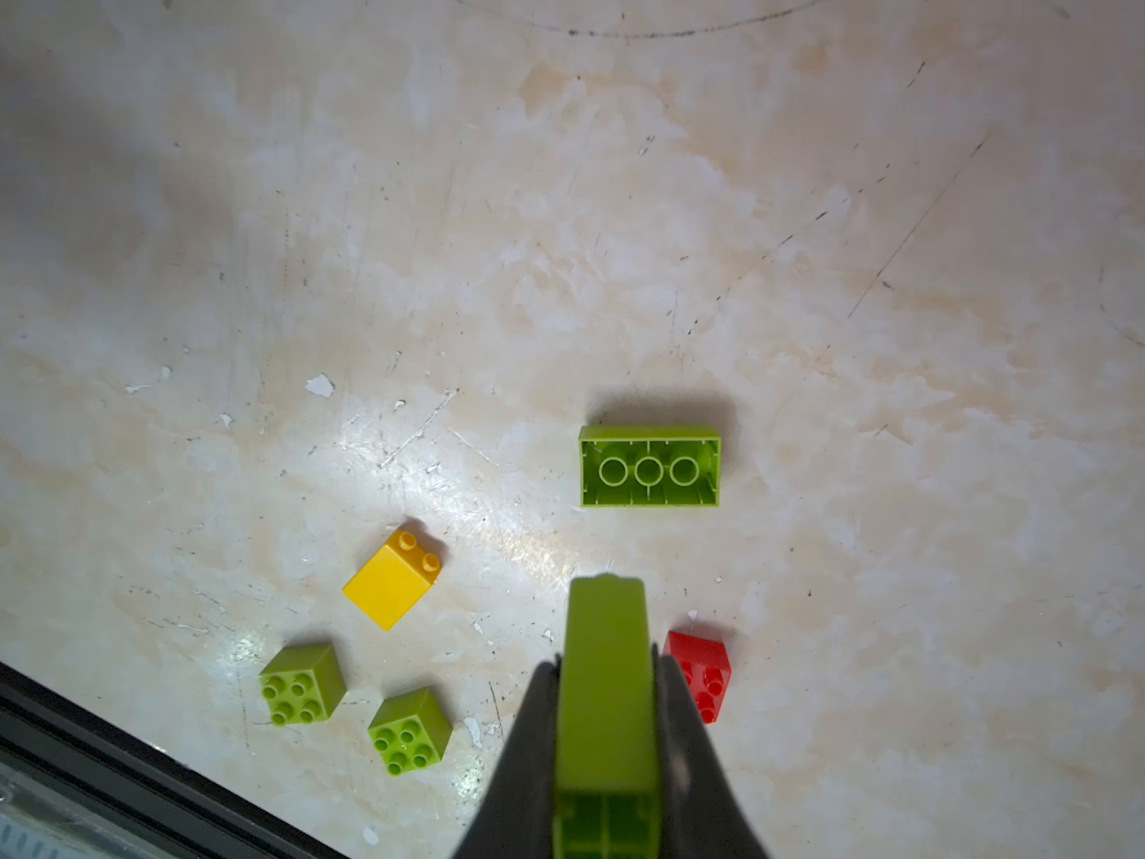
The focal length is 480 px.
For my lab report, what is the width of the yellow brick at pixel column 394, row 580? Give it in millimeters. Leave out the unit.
31
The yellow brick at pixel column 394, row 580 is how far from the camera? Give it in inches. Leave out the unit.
9.7
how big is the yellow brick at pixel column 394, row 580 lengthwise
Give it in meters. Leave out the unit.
0.044
